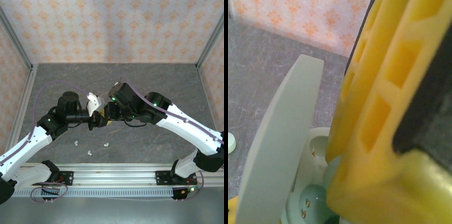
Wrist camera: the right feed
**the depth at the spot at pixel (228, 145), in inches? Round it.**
14in

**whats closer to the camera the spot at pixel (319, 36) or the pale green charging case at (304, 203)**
the pale green charging case at (304, 203)

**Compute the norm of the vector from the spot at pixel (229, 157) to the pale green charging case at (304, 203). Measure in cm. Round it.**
36cm

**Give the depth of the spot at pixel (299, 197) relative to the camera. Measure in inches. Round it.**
3in

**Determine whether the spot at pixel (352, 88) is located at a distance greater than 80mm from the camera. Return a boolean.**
false

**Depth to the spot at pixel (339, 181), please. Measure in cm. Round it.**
5cm

